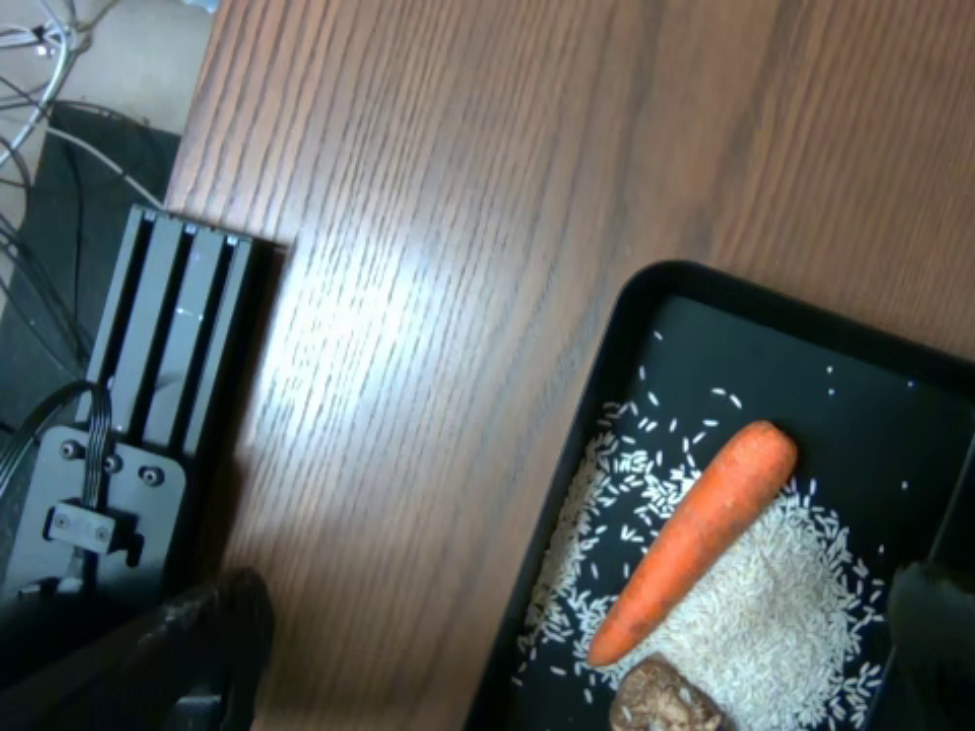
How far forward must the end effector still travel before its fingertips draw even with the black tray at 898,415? 0.188 m
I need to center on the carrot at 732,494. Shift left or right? Right
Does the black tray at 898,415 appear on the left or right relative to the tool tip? Right
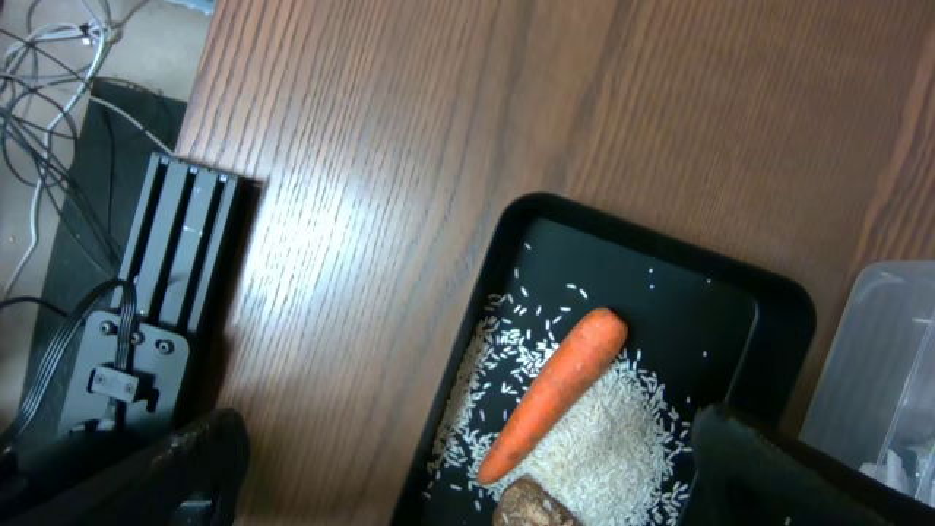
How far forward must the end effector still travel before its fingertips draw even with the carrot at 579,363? 0.156 m
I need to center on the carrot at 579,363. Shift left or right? Right
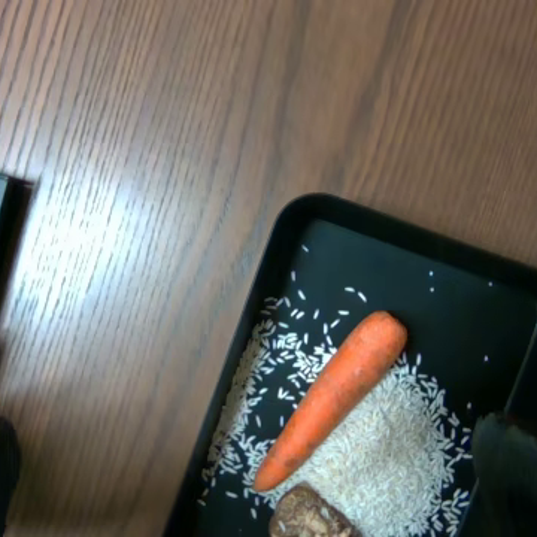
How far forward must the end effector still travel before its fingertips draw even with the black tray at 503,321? 0.184 m
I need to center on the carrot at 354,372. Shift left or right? Right
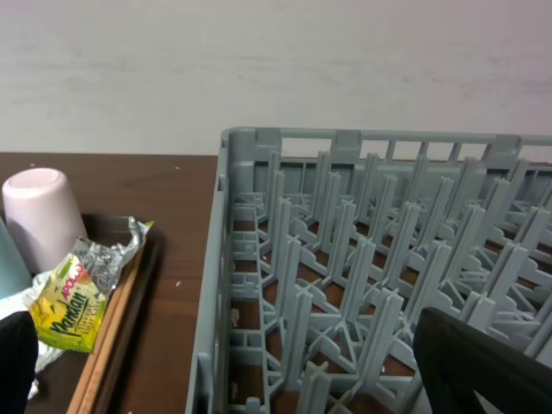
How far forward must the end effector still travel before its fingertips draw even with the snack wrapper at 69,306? 0.165 m
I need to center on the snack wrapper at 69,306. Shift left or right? Left
